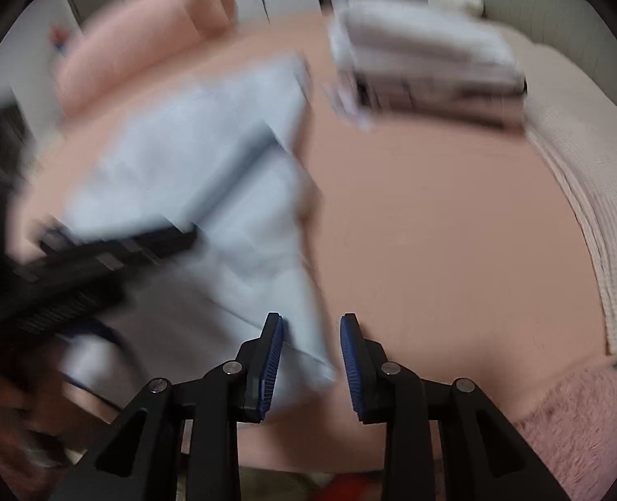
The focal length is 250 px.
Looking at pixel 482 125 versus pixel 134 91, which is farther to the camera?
pixel 134 91

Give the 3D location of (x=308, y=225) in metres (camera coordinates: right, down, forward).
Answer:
(0.000, -0.015, 0.149)

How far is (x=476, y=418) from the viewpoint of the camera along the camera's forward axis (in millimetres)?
48

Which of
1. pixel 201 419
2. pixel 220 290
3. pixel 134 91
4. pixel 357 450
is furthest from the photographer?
pixel 134 91

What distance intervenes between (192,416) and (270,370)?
0.110ft

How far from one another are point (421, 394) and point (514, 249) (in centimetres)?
12.2

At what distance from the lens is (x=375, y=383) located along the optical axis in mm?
69

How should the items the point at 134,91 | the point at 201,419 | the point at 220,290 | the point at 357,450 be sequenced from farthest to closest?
the point at 134,91 > the point at 220,290 > the point at 357,450 > the point at 201,419

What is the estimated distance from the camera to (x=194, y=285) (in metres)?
0.137

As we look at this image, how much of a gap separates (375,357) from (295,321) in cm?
4.7

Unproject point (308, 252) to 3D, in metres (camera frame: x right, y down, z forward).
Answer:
(0.000, 0.001, 0.140)

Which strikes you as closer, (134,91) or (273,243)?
(273,243)

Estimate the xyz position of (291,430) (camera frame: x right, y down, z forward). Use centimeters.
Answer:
(-0.8, 8.7, 9.9)

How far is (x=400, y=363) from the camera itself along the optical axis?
105 millimetres

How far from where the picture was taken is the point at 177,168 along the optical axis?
0.630 feet

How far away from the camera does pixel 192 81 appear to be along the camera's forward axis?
327 millimetres

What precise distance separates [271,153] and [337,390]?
0.148 m

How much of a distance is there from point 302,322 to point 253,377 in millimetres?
48

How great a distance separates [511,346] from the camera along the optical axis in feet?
0.312

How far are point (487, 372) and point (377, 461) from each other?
0.071m

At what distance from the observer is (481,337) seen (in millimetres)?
102

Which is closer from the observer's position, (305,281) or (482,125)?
(305,281)

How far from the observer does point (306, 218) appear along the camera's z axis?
0.151 meters
